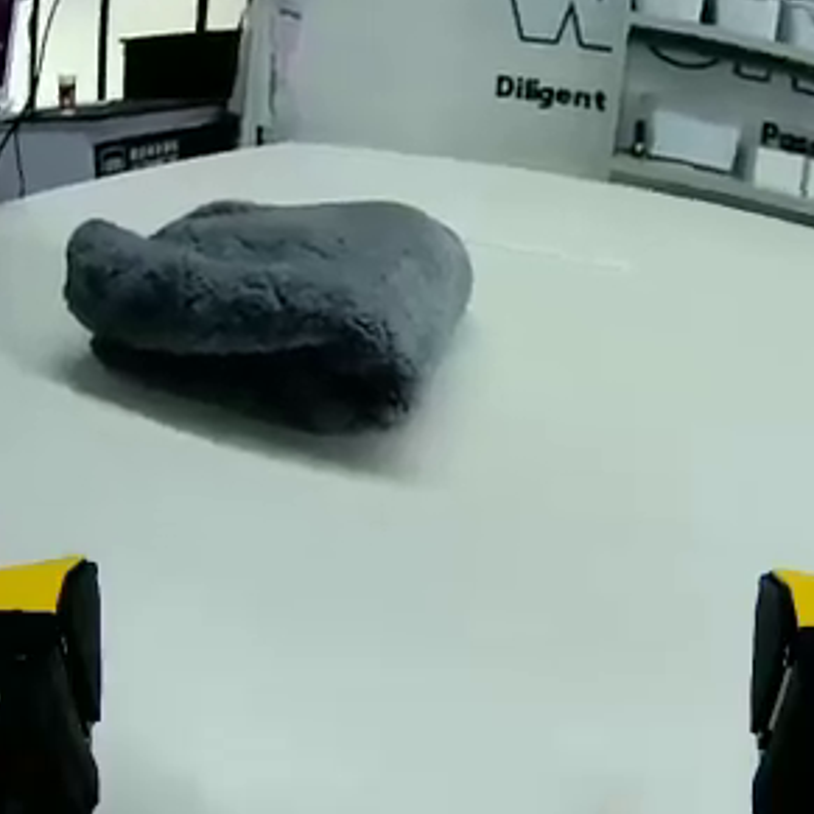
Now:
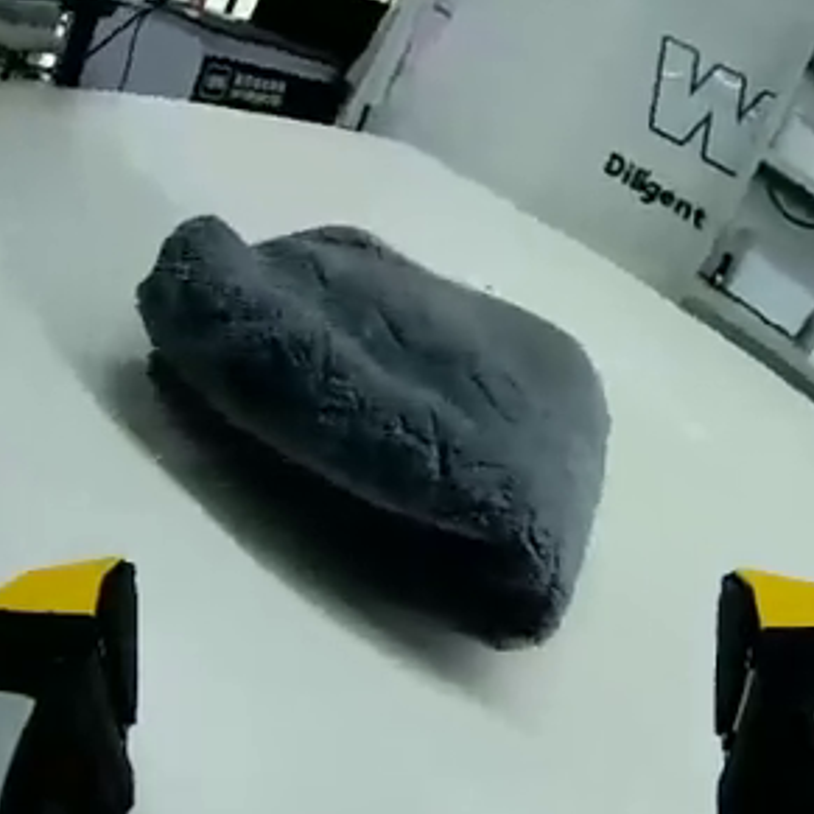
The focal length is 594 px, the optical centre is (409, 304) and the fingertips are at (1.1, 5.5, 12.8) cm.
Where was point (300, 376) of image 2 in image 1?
[172, 286]
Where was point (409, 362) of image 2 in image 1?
[256, 255]
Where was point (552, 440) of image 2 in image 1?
[374, 260]
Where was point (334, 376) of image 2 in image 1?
[192, 274]
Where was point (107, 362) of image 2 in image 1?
[62, 359]
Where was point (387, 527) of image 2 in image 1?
[265, 368]
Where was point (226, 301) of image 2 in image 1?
[113, 263]
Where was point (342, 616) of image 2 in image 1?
[264, 450]
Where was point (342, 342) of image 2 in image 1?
[197, 256]
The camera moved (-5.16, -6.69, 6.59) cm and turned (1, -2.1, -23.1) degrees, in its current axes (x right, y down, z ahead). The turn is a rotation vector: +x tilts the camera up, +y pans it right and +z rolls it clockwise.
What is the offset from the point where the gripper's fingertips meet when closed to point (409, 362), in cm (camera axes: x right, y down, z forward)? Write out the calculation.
Match in image 1: (256, 255)
Lens distortion: small
Corrected for the turn = (256, 255) rotated by (-1, 2.1, 23.1) degrees = (308, 214)
Disparity in y = 214 − 362 = -148 px
Pixels from centre = 214 − 304 = -90 px
Depth = (focal length × move down − pixels from centre × move ahead) ÷ disparity = (594 × (-6.69) − (-90) × 6.59) ÷ (-148) = (-3973.86 − (-593.1)) ÷ (-148) = -3380.76 ÷ (-148) = 22.8 cm
Right of the camera = (x − centre x) × depth ÷ focal length = (409 − 409) × 22.8 ÷ 594 = 0.0 cm
Down from the camera = (y − centre y) × depth ÷ focal length = (362 − 304) × 22.8 ÷ 594 = 2.2 cm
From the fingertips = (right, down, depth) − fingertips = (0.0, 2.2, 22.8) − (1.1, 5.5, 12.8) = (-1.1, -3.3, 10.0) cm
Between the fingers? no
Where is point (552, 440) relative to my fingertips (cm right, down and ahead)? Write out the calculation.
Match in image 1: (374, 260)
Lens distortion: small
Corrected for the turn = (374, 260) rotated by (-1, 2.1, 23.1) degrees = (413, 264)
Disparity in y = 264 − 440 = -176 px
Pixels from centre = 264 − 304 = -40 px
Depth = (focal length × move down − pixels from centre × move ahead) ÷ disparity = (594 × (-6.69) − (-40) × 6.59) ÷ (-176) = (-3973.86 − (-263.6)) ÷ (-176) = -3710.26 ÷ (-176) = 21.1 cm
Right of the camera ≈ 5.3 cm
Down from the camera ≈ 5.0 cm
From the fingertips = (right, down, depth) − fingertips = (5.3, 5.0, 21.1) − (1.1, 5.5, 12.8) = (4.2, -0.5, 8.3) cm
Between the fingers? no
